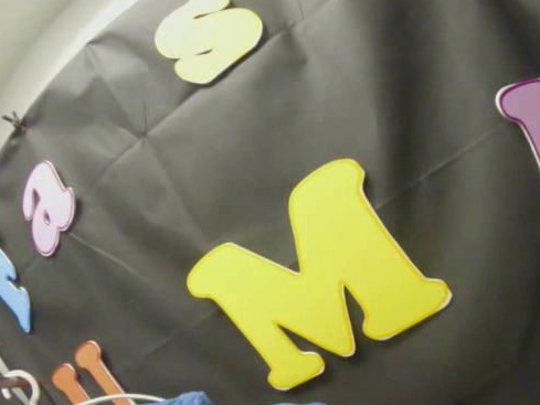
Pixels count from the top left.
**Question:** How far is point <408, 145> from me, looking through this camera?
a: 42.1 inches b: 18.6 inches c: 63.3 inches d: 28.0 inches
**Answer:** b

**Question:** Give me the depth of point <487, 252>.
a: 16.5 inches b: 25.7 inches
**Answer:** a

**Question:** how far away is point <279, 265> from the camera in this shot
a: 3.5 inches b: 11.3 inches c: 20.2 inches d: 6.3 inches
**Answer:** c

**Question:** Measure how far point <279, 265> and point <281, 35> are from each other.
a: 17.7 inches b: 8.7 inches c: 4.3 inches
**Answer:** a

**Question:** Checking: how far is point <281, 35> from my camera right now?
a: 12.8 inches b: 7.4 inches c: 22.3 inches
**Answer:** c

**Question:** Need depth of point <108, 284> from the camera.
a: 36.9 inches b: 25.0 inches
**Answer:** b

